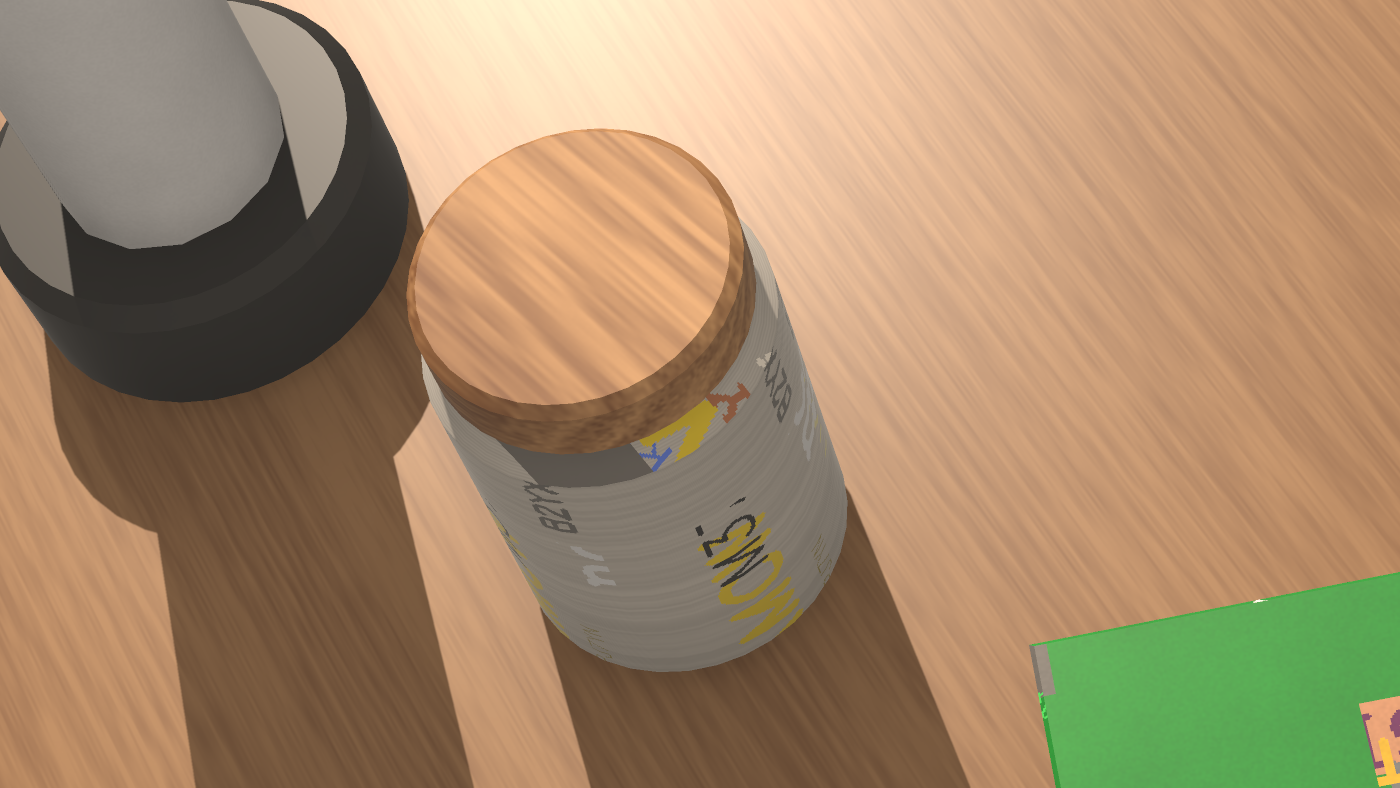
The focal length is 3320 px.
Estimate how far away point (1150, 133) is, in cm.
66.7
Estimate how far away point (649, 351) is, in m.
0.547
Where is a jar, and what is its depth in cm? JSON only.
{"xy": [629, 398], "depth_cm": 54.5}
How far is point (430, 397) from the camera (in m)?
0.575
